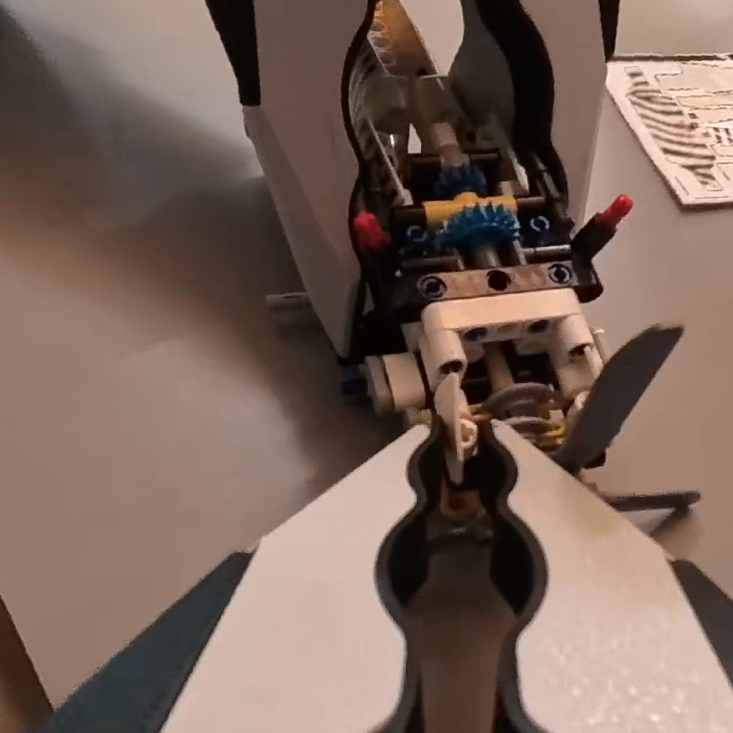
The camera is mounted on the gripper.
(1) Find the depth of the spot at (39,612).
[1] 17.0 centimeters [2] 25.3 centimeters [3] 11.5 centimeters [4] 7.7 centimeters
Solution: 1
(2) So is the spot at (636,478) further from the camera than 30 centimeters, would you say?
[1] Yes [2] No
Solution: 2
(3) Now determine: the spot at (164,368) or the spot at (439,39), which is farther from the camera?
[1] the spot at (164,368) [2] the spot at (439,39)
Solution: 2
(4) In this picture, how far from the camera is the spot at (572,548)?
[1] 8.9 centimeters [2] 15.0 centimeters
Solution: 1
